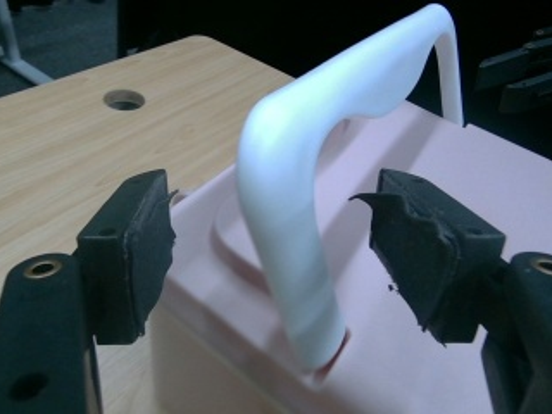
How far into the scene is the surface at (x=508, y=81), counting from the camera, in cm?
32.3 centimeters
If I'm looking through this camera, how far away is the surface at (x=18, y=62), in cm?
148.1 centimeters
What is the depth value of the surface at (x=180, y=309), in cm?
13.6 centimeters
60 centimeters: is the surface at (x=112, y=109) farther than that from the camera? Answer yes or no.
no
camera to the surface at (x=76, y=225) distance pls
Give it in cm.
30.5 centimeters
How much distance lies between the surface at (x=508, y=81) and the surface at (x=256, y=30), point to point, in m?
0.921 meters
